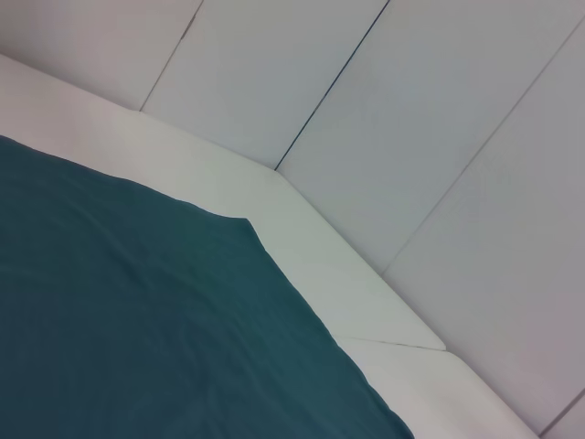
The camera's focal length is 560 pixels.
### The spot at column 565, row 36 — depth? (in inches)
37.2in

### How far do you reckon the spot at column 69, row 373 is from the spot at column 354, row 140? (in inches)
35.8in

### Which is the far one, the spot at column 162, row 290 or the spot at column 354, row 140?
the spot at column 354, row 140

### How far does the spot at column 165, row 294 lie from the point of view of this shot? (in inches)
21.0in

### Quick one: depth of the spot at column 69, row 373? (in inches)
14.7in

